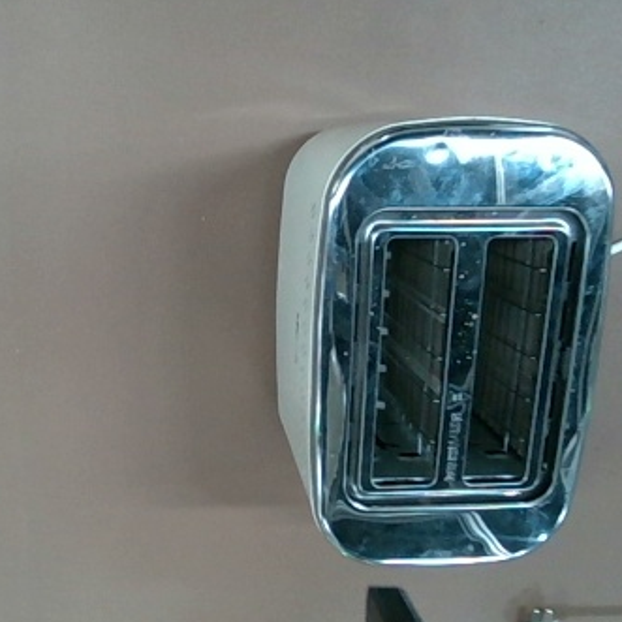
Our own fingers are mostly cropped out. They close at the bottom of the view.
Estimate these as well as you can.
Prompt: I'd like to know the vertical offset, gripper frame, from my fingers' line to the toaster at [446, 335]. [centimetres] Leave out the unit. Count up as positive.
Response: 3.5

Prompt: With respect to the gripper, is the toaster at [446, 335] located on the left or on the right?
Response: right

Prompt: Robot, how far forward along the gripper's pointing direction is the toaster at [446, 335] from your fingertips (centimetres)? Leave out the unit.
Response: 22.3

